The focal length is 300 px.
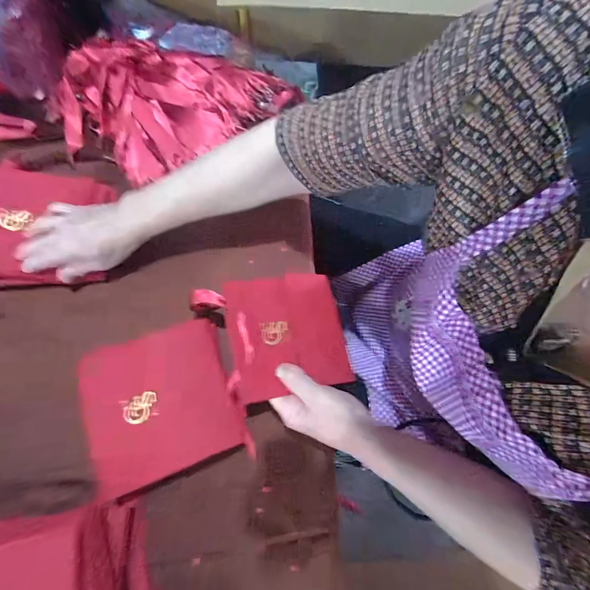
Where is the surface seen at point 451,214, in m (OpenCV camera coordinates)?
(0.121, -0.063, 0.234)

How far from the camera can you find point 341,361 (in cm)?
36.8

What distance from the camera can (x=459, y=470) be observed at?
12.02 inches

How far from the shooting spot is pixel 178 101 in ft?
1.420

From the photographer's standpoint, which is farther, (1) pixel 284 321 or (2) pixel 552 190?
(1) pixel 284 321

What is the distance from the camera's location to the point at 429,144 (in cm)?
22.7

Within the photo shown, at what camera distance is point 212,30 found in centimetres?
48.0

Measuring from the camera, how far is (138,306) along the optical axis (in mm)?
389

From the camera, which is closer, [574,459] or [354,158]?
[574,459]

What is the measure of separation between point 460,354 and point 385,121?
20.9 cm

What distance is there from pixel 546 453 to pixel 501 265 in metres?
0.131

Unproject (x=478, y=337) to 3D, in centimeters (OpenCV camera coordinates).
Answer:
(16.0, 3.7, 26.2)

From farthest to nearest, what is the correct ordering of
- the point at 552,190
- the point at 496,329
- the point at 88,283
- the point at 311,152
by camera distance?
the point at 88,283 → the point at 311,152 → the point at 496,329 → the point at 552,190

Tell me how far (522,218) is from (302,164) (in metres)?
0.199

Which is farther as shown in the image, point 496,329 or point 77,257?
point 77,257

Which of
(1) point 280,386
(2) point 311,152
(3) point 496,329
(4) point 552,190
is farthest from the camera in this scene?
(1) point 280,386

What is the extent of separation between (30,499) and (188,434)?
0.175 meters

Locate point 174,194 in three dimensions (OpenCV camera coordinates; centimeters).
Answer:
(-14.0, -11.7, 35.1)

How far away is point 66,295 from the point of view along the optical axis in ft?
1.285

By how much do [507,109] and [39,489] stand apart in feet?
1.697

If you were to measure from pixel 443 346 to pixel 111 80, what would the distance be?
0.585 metres

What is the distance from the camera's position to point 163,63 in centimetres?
43.2

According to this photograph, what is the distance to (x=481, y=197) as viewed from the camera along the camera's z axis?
219 mm
